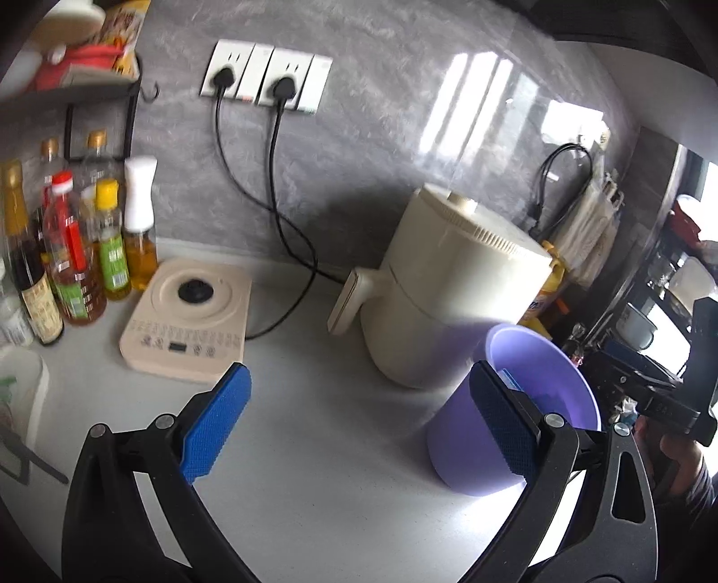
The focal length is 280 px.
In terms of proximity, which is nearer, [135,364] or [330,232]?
[135,364]

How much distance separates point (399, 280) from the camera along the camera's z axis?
0.359 m

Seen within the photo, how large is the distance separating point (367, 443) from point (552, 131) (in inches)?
26.07

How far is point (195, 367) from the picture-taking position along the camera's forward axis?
27.1 cm

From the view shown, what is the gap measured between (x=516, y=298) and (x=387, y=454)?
25.3cm

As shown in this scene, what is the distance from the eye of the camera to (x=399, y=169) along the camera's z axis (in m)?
0.420

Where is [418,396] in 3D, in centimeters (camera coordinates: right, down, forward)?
(9.1, 16.2, 38.5)

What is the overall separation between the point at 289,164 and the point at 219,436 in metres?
0.388

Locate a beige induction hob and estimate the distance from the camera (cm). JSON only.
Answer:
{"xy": [189, 323], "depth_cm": 31.7}

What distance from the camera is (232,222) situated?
41.3 centimetres

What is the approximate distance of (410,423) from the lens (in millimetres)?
341

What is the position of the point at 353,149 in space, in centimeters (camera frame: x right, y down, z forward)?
(-0.7, -21.2, 38.6)

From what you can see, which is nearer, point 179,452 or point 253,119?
point 179,452

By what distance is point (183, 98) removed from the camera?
0.270 m

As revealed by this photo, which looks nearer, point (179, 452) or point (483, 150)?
point (179, 452)

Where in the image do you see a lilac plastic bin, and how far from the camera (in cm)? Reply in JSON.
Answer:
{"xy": [473, 441], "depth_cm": 23.1}

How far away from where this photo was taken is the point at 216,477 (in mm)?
202

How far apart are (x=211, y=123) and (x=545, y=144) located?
0.622 meters

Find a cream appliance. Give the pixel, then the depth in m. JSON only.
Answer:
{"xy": [449, 296], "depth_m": 0.301}

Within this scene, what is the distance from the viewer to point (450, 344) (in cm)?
33.2
